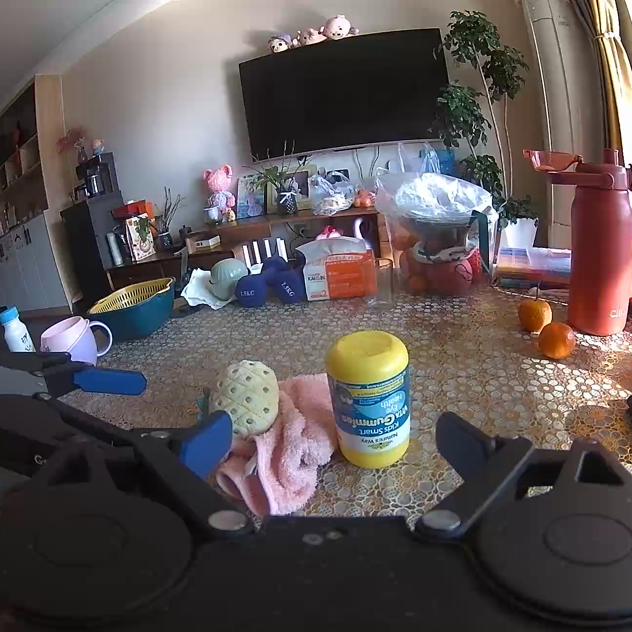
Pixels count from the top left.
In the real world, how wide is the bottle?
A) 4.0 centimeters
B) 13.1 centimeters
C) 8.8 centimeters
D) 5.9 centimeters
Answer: D)
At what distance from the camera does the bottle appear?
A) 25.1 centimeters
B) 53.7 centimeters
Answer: A)
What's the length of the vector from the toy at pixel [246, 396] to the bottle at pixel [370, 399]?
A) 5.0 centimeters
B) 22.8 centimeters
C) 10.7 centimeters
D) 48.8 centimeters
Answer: C)
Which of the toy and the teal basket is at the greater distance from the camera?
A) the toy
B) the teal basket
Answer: B)
